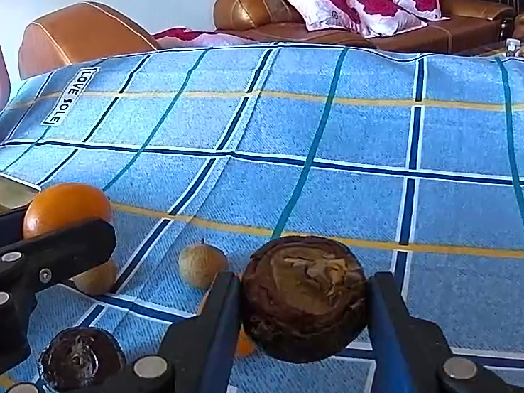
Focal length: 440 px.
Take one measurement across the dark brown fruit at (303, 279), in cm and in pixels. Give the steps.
Actual span: about 3.6 cm
Edge pixels: (302, 234), (307, 363)
Apparent span = sqrt((307 - 302)^2 + (363 - 234)^2) = 129 px
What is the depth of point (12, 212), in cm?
15.3
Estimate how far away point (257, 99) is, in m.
0.388
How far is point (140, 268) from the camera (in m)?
0.245
